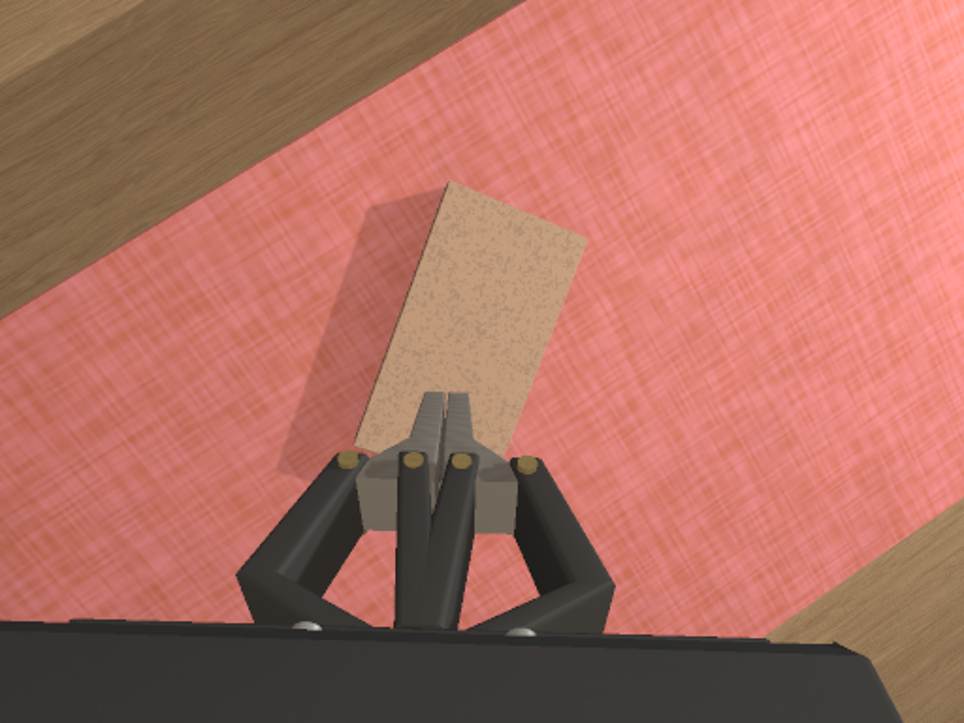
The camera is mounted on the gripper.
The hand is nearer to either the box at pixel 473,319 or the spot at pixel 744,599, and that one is the box.
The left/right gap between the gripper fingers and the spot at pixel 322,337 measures 10.8 centimetres left.
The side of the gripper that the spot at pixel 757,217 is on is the right.
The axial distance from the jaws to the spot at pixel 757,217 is 30.8 centimetres.
